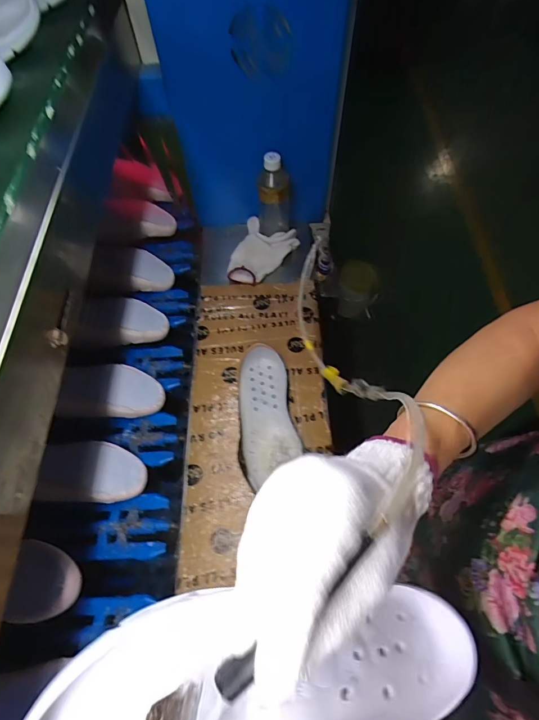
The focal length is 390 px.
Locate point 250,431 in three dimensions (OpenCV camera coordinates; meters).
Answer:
(-0.031, 0.114, 0.626)

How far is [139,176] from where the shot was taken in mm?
818

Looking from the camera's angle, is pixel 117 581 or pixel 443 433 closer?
pixel 443 433

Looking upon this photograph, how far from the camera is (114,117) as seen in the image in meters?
0.672

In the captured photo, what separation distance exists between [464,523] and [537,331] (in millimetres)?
201

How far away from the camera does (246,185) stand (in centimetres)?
78.2

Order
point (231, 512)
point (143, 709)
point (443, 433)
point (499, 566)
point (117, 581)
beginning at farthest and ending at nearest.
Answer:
point (117, 581), point (231, 512), point (499, 566), point (443, 433), point (143, 709)

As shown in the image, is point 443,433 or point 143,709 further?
point 443,433

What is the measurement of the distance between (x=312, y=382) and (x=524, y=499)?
395mm

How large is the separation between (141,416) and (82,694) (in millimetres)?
531

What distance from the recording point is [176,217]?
2.897ft

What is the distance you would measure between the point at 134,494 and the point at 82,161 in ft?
1.944

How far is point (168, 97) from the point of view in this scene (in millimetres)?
612

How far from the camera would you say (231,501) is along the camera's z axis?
593mm

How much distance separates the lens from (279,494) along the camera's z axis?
0.733 feet

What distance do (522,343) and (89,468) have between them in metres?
0.590

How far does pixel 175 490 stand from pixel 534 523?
25.73 inches

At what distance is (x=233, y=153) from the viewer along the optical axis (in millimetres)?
722

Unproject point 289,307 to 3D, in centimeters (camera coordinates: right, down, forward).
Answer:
(3.8, -10.1, 75.0)

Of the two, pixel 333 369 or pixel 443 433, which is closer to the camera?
pixel 443 433

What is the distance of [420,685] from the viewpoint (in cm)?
24.9

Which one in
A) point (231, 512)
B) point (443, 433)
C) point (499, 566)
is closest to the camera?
point (443, 433)

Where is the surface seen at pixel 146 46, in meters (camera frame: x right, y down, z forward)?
(-0.181, -0.461, 0.571)
